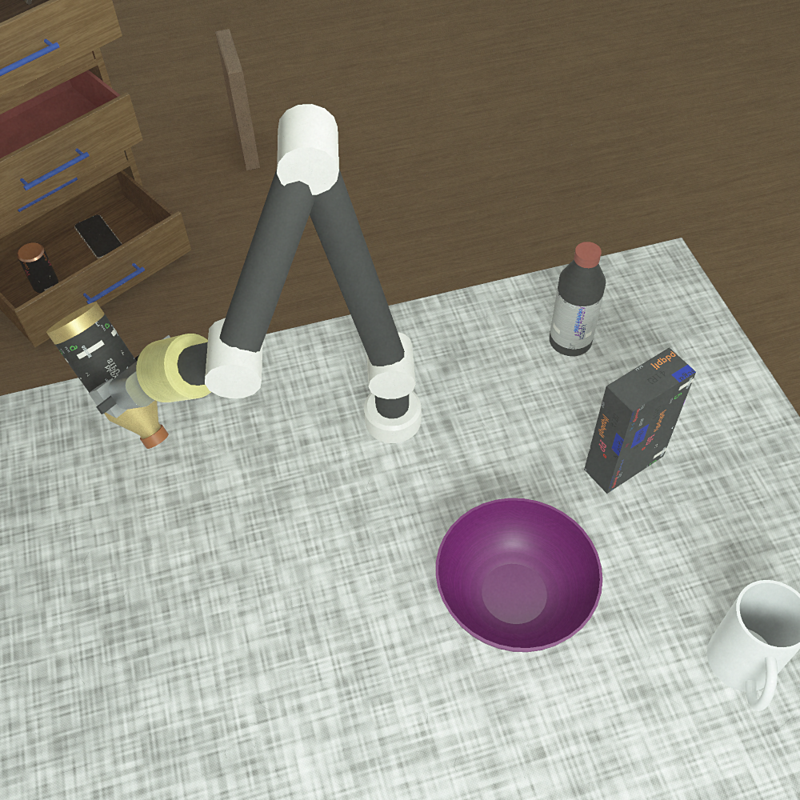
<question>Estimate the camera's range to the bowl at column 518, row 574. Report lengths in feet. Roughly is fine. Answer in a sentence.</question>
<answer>From the lens, the bowl at column 518, row 574 is about 3 ft away.</answer>
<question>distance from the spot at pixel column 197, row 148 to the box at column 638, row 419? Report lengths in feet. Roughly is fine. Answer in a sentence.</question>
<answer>The distance of the spot at pixel column 197, row 148 from the box at column 638, row 419 is about 7 ft.</answer>
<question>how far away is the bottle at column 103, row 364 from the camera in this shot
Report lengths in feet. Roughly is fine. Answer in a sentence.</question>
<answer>Seen from the camera, the bottle at column 103, row 364 lies at a depth of 3 ft.</answer>
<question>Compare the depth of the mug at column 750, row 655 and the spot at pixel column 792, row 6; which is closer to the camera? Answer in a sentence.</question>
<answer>Of the mug at column 750, row 655 and the spot at pixel column 792, row 6, the lower depth value goes to the mug at column 750, row 655.</answer>
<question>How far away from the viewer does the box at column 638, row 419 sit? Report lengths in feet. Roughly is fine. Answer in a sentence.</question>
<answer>The photo places the box at column 638, row 419 at a depth of 3 ft.</answer>
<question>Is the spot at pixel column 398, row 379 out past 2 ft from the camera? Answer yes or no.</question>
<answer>yes</answer>
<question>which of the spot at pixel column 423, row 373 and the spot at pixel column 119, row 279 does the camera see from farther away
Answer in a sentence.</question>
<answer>Of the spot at pixel column 423, row 373 and the spot at pixel column 119, row 279, the more remote from the camera is the spot at pixel column 119, row 279.</answer>
